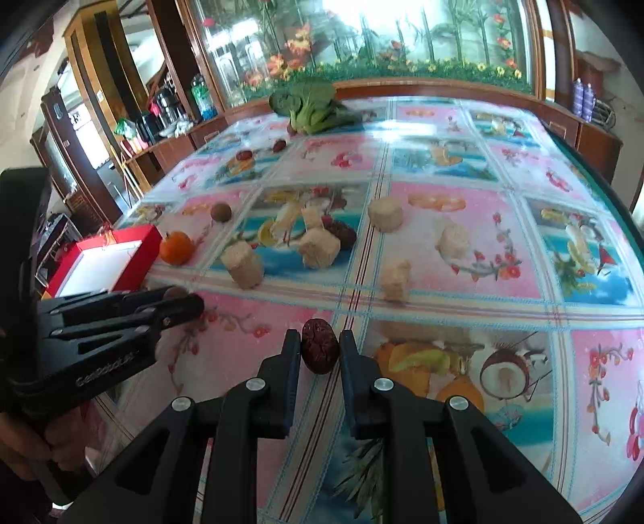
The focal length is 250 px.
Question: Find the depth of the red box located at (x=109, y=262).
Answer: 25.8cm.

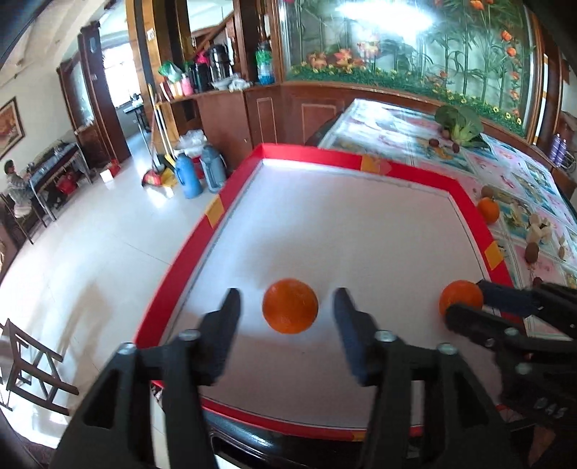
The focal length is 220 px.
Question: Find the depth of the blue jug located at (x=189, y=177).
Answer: 144.2cm.

